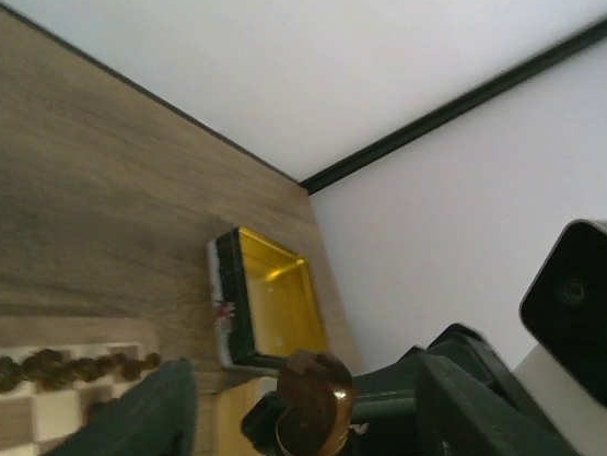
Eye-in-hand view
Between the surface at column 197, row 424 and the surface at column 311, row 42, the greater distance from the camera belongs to the surface at column 311, row 42.
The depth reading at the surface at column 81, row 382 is 31.6 centimeters.
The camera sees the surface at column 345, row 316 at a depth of 83.9 centimeters.
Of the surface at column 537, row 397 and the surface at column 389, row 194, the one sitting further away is the surface at column 389, row 194.
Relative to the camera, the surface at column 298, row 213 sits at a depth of 86.7 centimeters.
